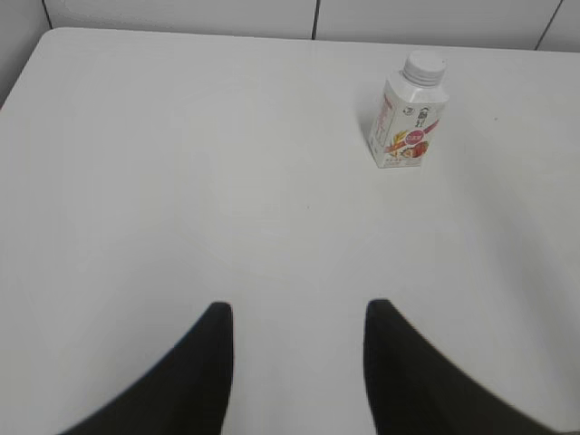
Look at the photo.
What's the range from the camera to the point at (1, 334)? Answer: 350 millimetres.
How far into the scene is the point at (232, 155), counting from the camera? Answer: 503 millimetres.
Which of the two, the point at (7, 176) or the point at (33, 47), is further from the camera? Answer: The point at (33, 47).
camera to the point at (420, 274) distance pls Answer: 412 millimetres.
